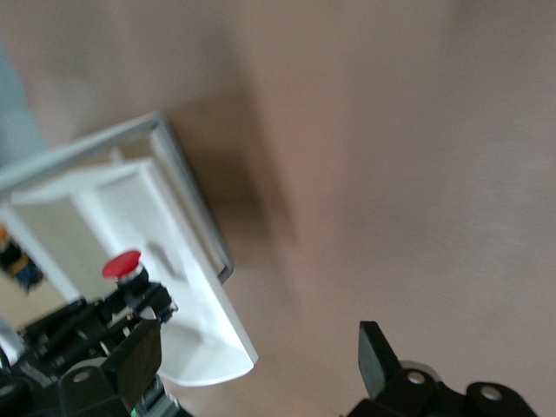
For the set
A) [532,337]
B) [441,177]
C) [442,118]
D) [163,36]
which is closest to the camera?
[442,118]

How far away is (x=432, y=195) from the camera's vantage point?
0.315 metres

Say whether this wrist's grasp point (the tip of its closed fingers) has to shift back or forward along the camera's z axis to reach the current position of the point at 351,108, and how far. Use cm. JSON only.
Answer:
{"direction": "forward", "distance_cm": 15.0}

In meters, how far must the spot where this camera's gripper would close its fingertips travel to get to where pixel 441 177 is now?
0.227

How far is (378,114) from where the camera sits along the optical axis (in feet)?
0.996

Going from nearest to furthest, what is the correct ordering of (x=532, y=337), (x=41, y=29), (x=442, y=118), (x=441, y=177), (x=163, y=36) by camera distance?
(x=442, y=118)
(x=441, y=177)
(x=532, y=337)
(x=163, y=36)
(x=41, y=29)

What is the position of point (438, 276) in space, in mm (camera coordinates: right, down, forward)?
(169, 69, 360)

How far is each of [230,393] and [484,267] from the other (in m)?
0.857

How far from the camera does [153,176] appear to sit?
311 millimetres

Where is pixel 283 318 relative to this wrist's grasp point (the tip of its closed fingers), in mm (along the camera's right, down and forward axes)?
(15, 122, 419)

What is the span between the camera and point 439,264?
0.351m

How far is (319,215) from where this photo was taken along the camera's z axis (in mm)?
409

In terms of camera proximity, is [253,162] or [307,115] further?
[253,162]

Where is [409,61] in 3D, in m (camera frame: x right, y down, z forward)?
(0.103, -0.121, 0.267)

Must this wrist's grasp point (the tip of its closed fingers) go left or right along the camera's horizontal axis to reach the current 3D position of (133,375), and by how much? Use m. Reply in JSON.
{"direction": "left", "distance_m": 0.045}

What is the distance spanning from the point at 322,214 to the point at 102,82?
39.5cm

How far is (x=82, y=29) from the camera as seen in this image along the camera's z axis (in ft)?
1.543

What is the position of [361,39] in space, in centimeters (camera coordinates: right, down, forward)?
(6.7, -14.4, 27.8)

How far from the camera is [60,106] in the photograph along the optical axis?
622 millimetres

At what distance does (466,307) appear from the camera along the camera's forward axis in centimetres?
36.0

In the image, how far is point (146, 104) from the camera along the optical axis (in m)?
0.480

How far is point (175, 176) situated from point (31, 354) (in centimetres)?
27.0

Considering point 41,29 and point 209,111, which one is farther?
point 41,29

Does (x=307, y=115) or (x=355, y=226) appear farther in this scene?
(x=355, y=226)

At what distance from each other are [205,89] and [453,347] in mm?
431

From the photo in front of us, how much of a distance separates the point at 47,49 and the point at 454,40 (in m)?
0.607

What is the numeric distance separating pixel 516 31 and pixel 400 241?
208 millimetres
